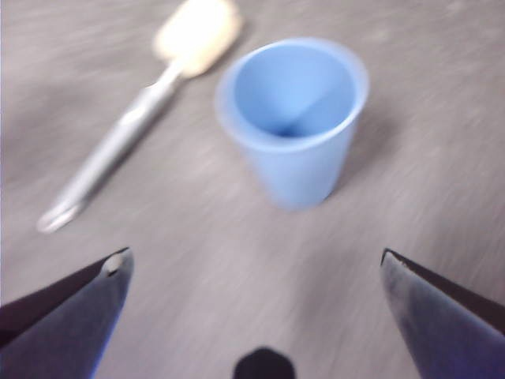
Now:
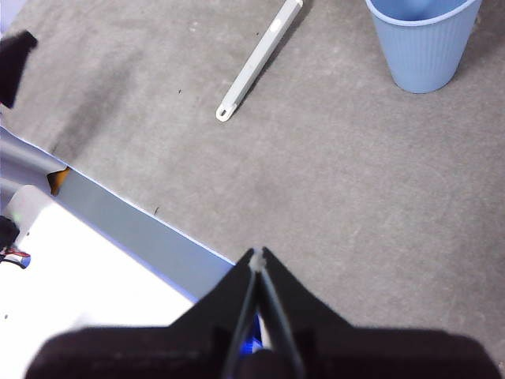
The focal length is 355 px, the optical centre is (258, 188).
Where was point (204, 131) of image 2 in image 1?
[19, 249]
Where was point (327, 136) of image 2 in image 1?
[189, 262]
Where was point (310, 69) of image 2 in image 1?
[172, 171]
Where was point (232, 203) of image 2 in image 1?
hidden
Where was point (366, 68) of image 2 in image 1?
[237, 175]
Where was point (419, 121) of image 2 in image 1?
[299, 246]
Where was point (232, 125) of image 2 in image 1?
[61, 242]
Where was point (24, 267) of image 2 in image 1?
out of view
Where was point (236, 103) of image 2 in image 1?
[69, 211]
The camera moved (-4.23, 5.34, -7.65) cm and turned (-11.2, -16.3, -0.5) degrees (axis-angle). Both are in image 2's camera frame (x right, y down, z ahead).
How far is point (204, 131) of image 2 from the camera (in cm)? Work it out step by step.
In image 1: (19, 249)
Lens distortion: small
With the camera's turn undone = (19, 249) rotated by (11.2, 16.3, 0.5) degrees = (147, 174)
Shift in x = 147 − 204 = -57 px
Pixels from centre = 147 − 258 = -111 px
Depth = (focal length × move right − pixels from centre × move ahead) ÷ shift = (355 × (-4.23) − (-111) × (-7.65)) ÷ (-57) = (-1501.65 − 849.15) ÷ (-57) = -2350.8 ÷ (-57) = 41.2 cm
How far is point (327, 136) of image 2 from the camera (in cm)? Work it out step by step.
In image 1: (189, 262)
Lens distortion: small
With the camera's turn undone = (189, 262) rotated by (11.2, 16.3, 0.5) degrees = (291, 190)
Shift in y = 190 − 136 = 54 px
Pixels from centre = 190 − 188 = 2 px
Depth = (focal length × move down − pixels from centre × move ahead) ÷ shift = (355 × 5.34 − 2 × (-7.65)) ÷ 54 = (1895.7 − (-15.3)) ÷ 54 = 1911 ÷ 54 = 35.4 cm
